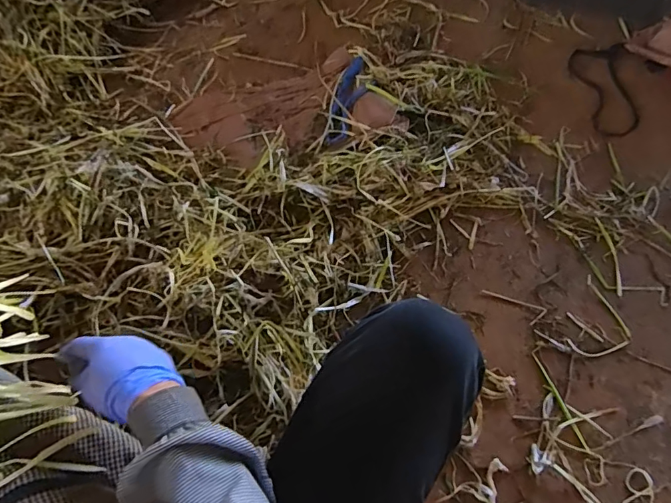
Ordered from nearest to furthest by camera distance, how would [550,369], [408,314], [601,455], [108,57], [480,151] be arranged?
1. [408,314]
2. [601,455]
3. [550,369]
4. [480,151]
5. [108,57]

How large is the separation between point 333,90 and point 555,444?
868 mm

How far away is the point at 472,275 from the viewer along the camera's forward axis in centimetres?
85.5

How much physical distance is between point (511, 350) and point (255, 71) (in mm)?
886

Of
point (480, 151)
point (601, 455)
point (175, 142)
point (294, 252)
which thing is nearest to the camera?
point (601, 455)

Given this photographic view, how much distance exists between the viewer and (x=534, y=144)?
98.4 centimetres

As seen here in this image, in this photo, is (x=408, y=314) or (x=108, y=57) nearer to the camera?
(x=408, y=314)

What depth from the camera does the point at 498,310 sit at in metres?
0.816

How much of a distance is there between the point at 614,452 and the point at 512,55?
0.908m

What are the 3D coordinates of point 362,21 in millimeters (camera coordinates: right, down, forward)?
(74, -613, 1239)

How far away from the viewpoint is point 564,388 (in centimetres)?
73.7

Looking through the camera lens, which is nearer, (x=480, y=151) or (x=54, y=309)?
(x=54, y=309)

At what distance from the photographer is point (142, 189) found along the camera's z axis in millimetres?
940

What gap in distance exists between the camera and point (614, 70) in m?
1.067

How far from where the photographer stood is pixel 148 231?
34.45 inches

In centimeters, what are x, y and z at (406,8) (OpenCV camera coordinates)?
(19.4, -65.9, 125.5)

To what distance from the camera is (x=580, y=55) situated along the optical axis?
3.609 feet

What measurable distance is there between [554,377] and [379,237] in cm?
38.7

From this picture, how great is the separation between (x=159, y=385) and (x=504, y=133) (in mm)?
872

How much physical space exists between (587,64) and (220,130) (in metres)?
0.882

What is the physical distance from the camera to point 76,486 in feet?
1.413

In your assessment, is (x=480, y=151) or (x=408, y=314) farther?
(x=480, y=151)

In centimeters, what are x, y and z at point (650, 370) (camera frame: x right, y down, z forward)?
(52.2, 19.7, 73.9)
